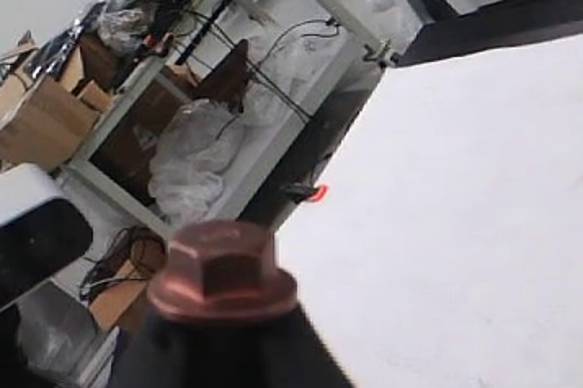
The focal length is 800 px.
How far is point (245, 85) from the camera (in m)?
2.691
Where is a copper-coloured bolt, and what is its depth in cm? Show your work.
Position in the image: (221, 277)
Endpoints: (222, 220), (222, 323)
Apparent size = 323 − 220 = 103 px
Real size ≈ 1.4 cm
Distance from the camera = focal length × real size / apparent size = 800 × 1.4 / 103 = 10.9 cm
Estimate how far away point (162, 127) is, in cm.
278.8
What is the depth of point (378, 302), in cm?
56.6
